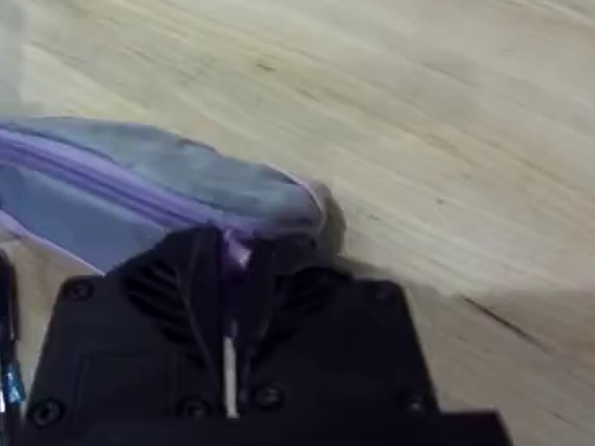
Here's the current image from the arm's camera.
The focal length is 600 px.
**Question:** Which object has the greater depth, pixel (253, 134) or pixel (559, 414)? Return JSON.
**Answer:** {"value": "pixel (253, 134)"}

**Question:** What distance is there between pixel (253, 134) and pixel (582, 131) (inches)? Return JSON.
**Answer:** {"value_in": 6.2}

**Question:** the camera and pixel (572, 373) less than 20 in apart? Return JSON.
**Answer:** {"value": true}

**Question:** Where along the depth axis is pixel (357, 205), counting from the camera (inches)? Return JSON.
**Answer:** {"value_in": 12.0}

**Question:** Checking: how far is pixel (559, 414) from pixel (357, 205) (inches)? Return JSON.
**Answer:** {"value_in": 4.9}

